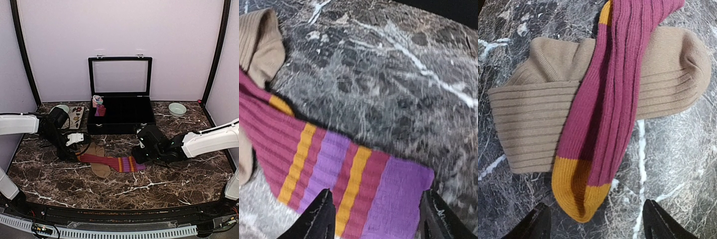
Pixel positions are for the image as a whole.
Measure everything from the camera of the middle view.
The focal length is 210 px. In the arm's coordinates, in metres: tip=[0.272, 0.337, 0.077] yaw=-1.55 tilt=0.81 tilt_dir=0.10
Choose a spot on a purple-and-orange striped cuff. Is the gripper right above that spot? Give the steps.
Purple-and-orange striped cuff: at (365, 191)
Spot straight below the gripper: (386, 188)
Gap right in the image ≈ -0.015 m
Gap up in the image ≈ -0.003 m
Image right, in the arm's axes = (cos(yaw), sin(yaw)) = (cos(-1.55), sin(-1.55)) = (0.021, -1.000)
Image up, in the arm's axes = (-sin(yaw), cos(yaw)) = (1.000, 0.021)
Move = gap right × image right + gap up × image up = -0.015 × (0.021, -1.000) + (-0.003) × (1.000, 0.021) = (-0.003, 0.015) m
Goal = tip + move = (0.272, 0.337) + (-0.003, 0.015) = (0.269, 0.352) m
Distance to move = √((-0.003)² + 0.015²) = 0.015 m
Lined up (within 0.02 m)? 0.015 < 0.02, so yes
